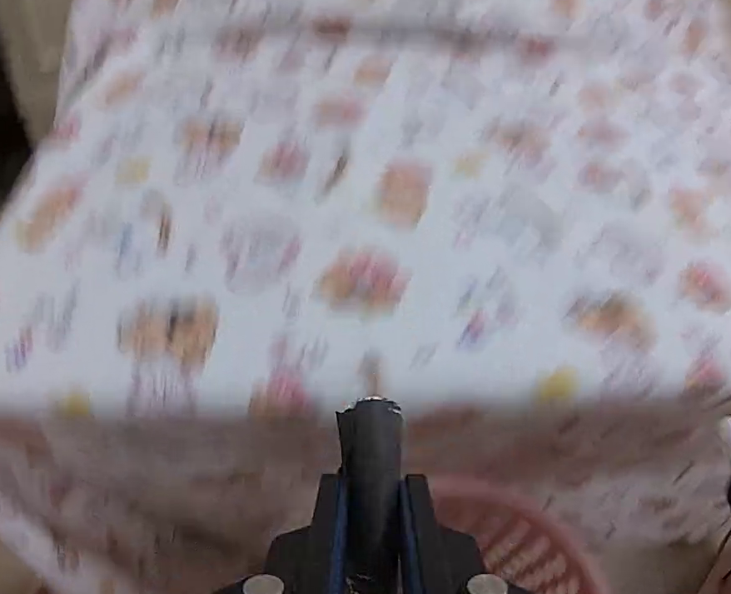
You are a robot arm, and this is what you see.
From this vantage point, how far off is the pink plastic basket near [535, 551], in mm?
Approx. 345 millimetres.
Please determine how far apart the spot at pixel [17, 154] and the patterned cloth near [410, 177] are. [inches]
Approx. 44 inches.
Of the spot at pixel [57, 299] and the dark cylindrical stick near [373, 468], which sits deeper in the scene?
The spot at pixel [57, 299].
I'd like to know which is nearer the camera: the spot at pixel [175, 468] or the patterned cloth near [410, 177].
The spot at pixel [175, 468].
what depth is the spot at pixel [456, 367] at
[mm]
Approx. 168 millimetres.
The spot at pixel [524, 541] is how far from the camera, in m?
Approx. 0.35 metres.
